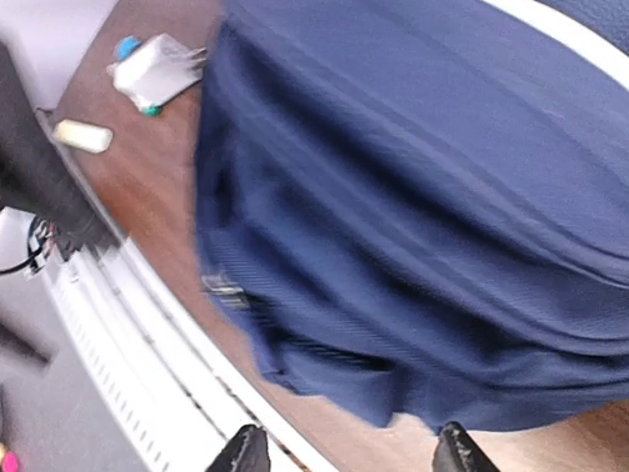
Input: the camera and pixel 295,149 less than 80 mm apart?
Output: No
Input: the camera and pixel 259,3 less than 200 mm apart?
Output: Yes
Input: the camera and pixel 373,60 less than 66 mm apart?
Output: No
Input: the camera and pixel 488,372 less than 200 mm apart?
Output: Yes
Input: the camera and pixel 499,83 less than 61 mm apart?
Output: No
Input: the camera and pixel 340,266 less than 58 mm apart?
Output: No
